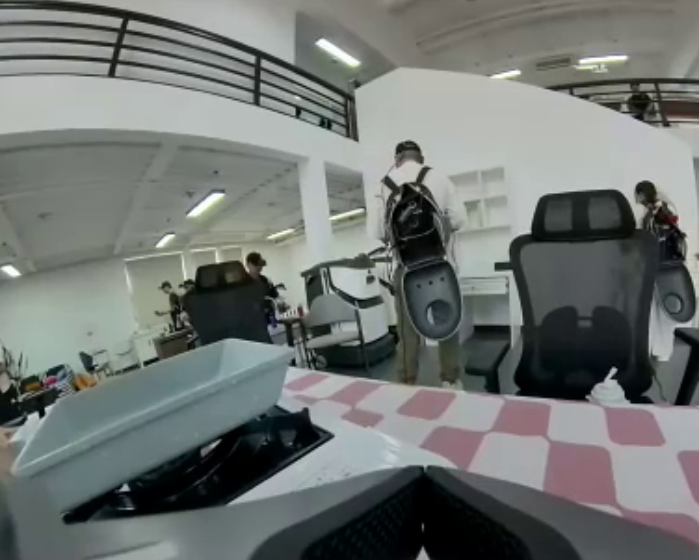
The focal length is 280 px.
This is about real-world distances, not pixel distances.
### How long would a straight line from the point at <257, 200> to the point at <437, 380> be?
About 15.1 ft

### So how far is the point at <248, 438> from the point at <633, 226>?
About 3.7 ft

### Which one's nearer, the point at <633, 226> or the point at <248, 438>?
The point at <248, 438>

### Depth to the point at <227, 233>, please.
About 19.6 ft

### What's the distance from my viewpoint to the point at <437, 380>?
About 6.9 ft

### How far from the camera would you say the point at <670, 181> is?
About 5.6 ft

